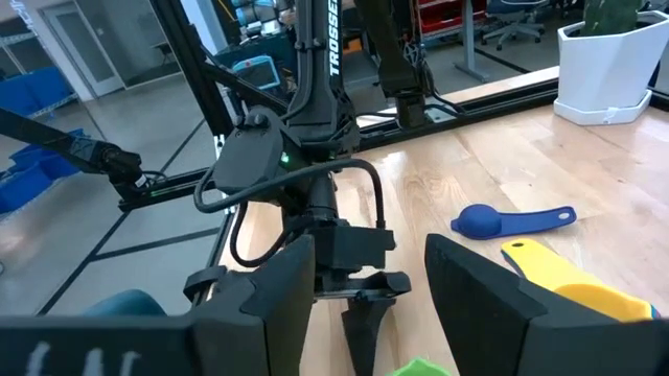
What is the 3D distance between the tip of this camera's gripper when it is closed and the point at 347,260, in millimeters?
158

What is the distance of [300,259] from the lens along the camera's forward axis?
8.5cm

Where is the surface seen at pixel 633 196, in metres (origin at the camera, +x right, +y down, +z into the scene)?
(0.352, 0.008, 0.396)

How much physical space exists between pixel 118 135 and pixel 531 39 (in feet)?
15.90

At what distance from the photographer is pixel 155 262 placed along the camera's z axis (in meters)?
1.95

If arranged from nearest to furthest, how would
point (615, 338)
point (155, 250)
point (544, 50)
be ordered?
point (615, 338)
point (155, 250)
point (544, 50)

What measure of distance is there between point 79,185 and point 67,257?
1.39 meters

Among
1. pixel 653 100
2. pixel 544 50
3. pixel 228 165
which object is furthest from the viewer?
pixel 544 50

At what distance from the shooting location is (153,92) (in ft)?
17.28

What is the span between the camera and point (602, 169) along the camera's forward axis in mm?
448

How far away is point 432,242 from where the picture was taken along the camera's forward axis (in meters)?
0.10

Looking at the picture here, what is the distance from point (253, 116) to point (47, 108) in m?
3.87

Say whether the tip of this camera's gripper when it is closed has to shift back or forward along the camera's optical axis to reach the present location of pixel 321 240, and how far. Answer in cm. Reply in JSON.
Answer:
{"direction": "forward", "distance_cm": 16.5}

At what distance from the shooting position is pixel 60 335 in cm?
3.6

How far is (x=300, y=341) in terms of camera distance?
86mm

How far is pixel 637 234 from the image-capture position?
354mm

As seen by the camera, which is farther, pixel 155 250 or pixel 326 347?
pixel 155 250

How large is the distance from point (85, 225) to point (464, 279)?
3.19 meters

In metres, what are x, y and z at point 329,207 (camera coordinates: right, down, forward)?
(-0.006, 0.017, 0.320)

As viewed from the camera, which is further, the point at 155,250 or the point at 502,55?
the point at 502,55

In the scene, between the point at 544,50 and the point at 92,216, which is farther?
the point at 544,50

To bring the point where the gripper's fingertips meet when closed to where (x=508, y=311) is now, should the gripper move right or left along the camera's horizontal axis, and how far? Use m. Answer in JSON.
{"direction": "right", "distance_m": 0.021}

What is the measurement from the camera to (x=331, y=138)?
12.46 inches

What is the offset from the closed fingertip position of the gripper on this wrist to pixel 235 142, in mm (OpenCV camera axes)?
(-95, -58, 176)

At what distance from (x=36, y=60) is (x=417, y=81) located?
534.8 cm

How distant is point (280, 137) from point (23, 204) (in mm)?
3316

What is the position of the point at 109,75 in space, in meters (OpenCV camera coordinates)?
(-3.485, -1.751, 5.148)
